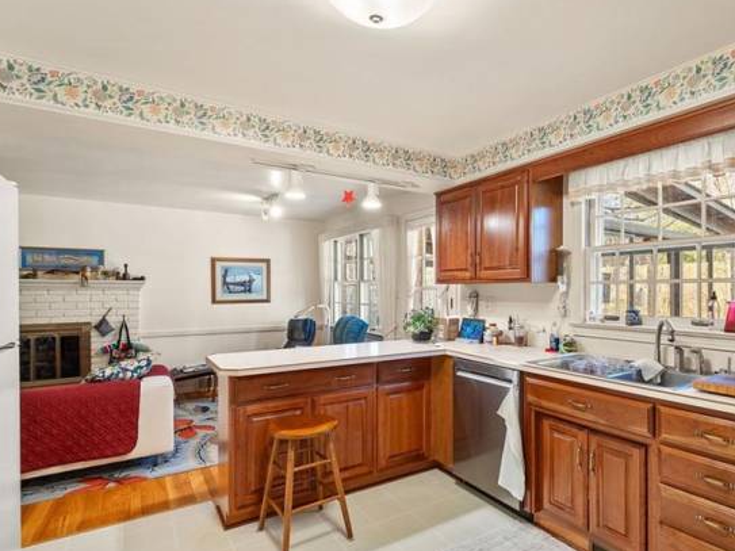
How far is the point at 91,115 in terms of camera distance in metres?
2.47

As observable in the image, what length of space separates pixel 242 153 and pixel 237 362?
1277 mm

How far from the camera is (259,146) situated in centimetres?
284

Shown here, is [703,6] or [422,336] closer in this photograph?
[703,6]

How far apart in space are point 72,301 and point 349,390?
4378mm

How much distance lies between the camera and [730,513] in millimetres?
1467

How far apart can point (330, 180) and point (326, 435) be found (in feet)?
8.63

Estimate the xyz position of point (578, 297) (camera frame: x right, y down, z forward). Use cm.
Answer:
(143, 15, 281)

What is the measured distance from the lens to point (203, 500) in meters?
2.97

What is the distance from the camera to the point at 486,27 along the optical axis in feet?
6.03

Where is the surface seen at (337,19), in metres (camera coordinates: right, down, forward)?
(-0.10, -1.01, 1.87)

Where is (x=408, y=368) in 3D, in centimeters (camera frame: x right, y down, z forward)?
(30, 66, 307)

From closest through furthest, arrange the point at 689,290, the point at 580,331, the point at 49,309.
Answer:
the point at 689,290, the point at 580,331, the point at 49,309

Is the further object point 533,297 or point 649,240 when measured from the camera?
point 533,297

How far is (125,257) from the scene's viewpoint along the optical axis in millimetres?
6027

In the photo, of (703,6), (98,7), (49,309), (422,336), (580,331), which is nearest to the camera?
(703,6)

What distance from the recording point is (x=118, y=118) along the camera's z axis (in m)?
2.53

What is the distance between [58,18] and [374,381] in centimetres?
233

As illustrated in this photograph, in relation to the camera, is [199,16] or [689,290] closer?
[199,16]

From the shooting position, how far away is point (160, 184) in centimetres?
501

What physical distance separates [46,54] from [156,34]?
2.00ft

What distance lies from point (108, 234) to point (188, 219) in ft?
2.96

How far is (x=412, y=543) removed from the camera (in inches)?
89.0
